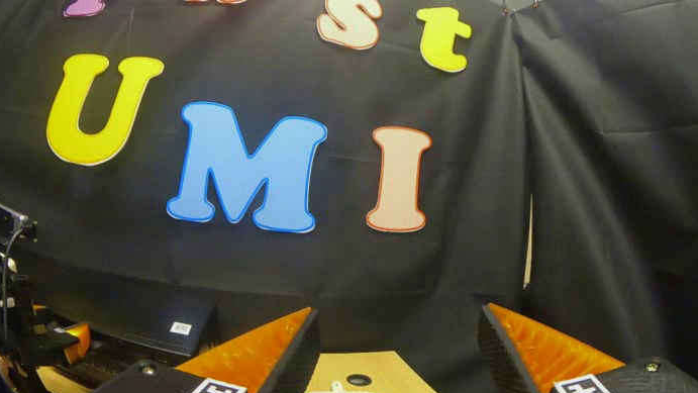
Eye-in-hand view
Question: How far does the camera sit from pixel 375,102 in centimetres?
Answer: I'd estimate 77.9 centimetres.

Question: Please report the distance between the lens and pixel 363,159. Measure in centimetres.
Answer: Close to 76.7 centimetres.

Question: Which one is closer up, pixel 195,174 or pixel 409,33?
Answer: That's pixel 195,174.

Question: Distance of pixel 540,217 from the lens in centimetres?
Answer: Somewhere near 73.4 centimetres.

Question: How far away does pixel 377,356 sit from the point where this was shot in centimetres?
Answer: 71.5 centimetres.

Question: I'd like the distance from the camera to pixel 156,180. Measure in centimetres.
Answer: 65.8 centimetres, roughly.

